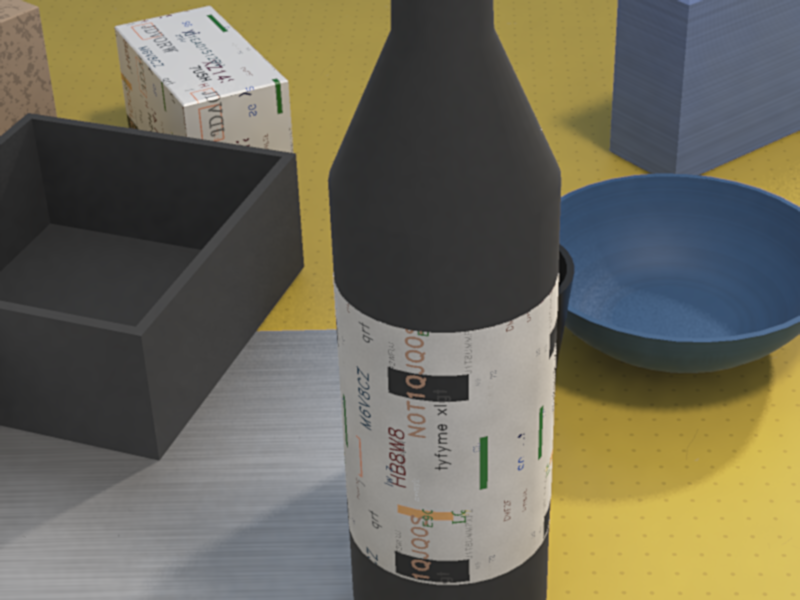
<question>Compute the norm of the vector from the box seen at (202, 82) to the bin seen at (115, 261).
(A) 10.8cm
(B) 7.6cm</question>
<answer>A</answer>
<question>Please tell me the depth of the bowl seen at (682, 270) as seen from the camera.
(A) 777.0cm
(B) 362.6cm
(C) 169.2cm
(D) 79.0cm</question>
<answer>D</answer>
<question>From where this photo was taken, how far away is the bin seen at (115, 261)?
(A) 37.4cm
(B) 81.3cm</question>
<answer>B</answer>
